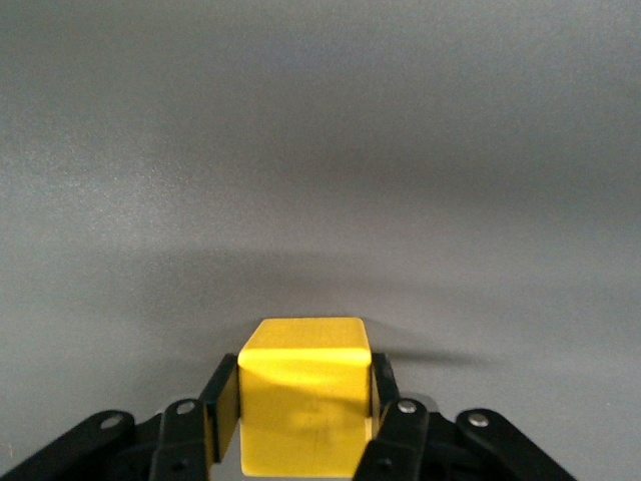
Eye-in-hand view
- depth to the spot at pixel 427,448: 10.4 centimeters.
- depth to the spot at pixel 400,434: 10.0 centimeters.
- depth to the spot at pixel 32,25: 19.4 centimeters.
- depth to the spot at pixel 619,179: 19.1 centimeters.
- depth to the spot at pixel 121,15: 19.2 centimeters.
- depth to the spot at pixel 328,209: 19.4 centimeters.
